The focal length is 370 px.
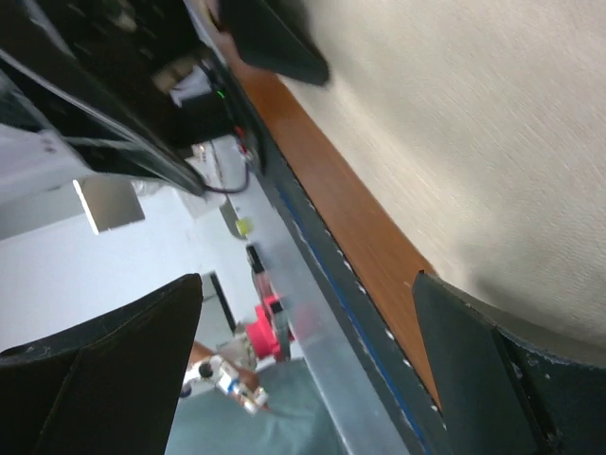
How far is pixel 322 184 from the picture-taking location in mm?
304

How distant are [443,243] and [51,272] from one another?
3030mm

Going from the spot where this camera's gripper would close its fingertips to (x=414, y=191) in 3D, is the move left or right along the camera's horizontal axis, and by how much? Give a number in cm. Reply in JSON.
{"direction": "right", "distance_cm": 5.0}

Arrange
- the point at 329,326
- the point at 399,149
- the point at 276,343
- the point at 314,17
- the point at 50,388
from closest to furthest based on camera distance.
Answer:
the point at 50,388
the point at 399,149
the point at 314,17
the point at 329,326
the point at 276,343

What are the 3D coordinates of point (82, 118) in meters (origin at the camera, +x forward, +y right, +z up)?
(0.179, -0.111, 0.056)

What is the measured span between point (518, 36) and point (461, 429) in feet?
0.362

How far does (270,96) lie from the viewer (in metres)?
0.345

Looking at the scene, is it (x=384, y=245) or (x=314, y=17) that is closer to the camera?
(x=314, y=17)

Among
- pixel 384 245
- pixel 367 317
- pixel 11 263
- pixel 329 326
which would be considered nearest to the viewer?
pixel 384 245

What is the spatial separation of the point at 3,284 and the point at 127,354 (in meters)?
3.219

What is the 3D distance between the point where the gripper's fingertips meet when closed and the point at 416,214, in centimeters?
6.8

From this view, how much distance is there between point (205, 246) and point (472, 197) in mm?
2625

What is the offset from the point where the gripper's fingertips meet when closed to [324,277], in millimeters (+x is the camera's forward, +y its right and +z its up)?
(234, 15, -27)

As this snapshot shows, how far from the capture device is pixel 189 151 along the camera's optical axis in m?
0.462

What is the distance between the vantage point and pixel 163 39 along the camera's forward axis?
0.220m

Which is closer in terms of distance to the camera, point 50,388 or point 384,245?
point 50,388

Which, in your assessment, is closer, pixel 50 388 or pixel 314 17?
pixel 50 388

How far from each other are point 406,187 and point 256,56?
125 mm

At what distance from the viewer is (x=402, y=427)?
12.93 inches

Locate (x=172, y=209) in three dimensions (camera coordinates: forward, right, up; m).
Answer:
(2.691, -0.997, 0.176)

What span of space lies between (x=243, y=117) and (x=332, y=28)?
0.273 m

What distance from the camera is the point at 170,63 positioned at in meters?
0.228

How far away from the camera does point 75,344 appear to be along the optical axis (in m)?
0.076

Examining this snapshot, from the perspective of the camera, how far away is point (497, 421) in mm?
83

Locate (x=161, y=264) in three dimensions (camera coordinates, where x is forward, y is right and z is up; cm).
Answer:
(259.1, -104.1, -22.0)

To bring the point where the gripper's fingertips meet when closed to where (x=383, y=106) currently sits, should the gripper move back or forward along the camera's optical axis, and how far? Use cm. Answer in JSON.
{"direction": "forward", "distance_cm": 2.3}

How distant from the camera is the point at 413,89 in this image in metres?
0.148
